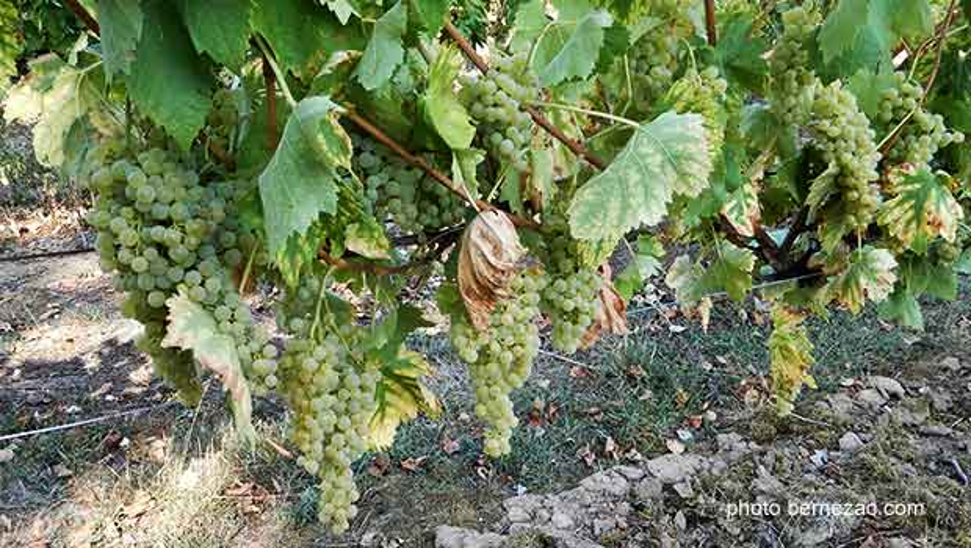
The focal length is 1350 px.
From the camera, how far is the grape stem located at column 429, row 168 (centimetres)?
About 115.8 cm
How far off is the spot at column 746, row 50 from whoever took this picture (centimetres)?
About 150.3 cm
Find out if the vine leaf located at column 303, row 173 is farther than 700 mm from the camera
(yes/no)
Yes
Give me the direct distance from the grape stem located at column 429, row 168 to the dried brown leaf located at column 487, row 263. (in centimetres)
About 9.6 cm
